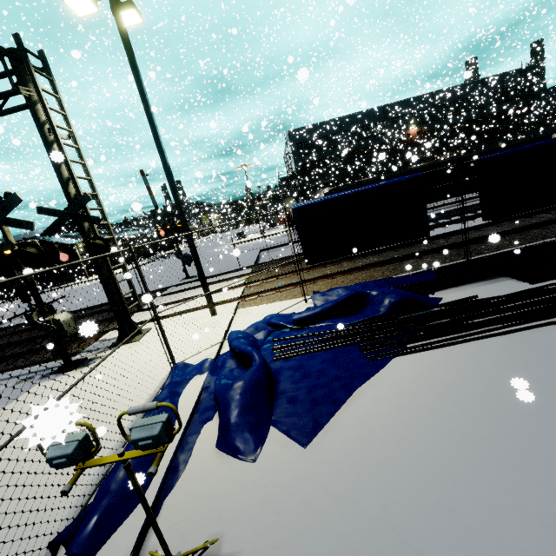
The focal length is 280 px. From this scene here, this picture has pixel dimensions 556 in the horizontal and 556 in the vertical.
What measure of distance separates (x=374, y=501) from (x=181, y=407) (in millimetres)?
3573

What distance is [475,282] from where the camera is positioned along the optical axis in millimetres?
7531

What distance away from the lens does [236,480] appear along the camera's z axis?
3.56 m

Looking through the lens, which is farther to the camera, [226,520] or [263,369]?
[263,369]

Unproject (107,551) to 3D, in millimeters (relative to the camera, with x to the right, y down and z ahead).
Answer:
(-1824, 2920, 2971)

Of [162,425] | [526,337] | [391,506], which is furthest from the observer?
[526,337]

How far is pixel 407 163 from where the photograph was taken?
4631 cm

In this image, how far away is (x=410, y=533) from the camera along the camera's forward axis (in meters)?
2.59

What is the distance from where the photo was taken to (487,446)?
10.5 ft

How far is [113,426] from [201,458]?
7.02 ft

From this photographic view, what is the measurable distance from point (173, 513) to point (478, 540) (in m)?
3.18

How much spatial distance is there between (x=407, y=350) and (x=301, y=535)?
3584mm

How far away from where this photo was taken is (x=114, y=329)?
11086 millimetres

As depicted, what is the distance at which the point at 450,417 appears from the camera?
12.1ft

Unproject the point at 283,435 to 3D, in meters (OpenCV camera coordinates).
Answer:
(0.08, 2.31, 4.07)

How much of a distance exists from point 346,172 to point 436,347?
156ft

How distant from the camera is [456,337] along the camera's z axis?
529 centimetres

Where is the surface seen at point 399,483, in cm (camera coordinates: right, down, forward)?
(133, 225, 304)

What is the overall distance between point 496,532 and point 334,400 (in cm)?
227

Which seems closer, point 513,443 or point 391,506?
point 391,506

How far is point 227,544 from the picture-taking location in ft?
9.47

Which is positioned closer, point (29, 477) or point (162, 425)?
point (162, 425)

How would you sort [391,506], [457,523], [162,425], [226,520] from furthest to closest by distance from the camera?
[226,520], [391,506], [457,523], [162,425]
